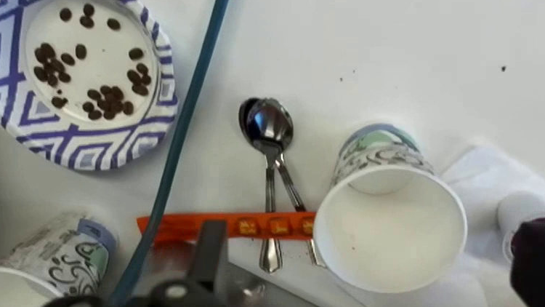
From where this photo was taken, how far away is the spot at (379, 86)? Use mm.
392 millimeters
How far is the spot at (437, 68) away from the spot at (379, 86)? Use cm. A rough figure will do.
4 centimeters
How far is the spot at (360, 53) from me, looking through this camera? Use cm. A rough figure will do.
39 centimeters
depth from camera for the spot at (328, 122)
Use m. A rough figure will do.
0.41 meters
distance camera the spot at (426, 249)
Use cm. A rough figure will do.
33 centimeters
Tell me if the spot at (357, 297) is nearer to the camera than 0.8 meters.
Yes
